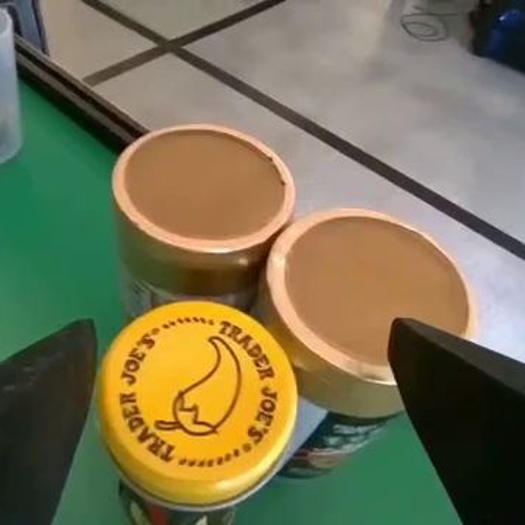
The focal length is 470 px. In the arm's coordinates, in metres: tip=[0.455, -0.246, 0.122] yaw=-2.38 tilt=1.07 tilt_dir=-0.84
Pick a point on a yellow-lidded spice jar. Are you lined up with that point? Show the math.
Yellow-lidded spice jar: at (194, 393)
Spot straight below the gripper: (240, 360)
Error right in the picture ≈ -0.010 m
Error up in the picture ≈ -0.008 m
Picture right, in the arm's axes = (cos(yaw), sin(yaw)) = (cos(-2.38), sin(-2.38)) = (-0.724, -0.690)
Picture up, in the arm's axes = (-sin(yaw), cos(yaw)) = (0.690, -0.724)
Move = error right × picture right + error up × picture up = -0.010 × (-0.724, -0.690) + (-0.008) × (0.690, -0.724) = (0.002, 0.013) m
New position = tip + move = (0.455, -0.246) + (0.002, 0.013) = (0.457, -0.233) m
Length of the move = √(0.002² + 0.013²) = 0.013 m
Lined up (within 0.02 m)? 0.013 < 0.02, so yes
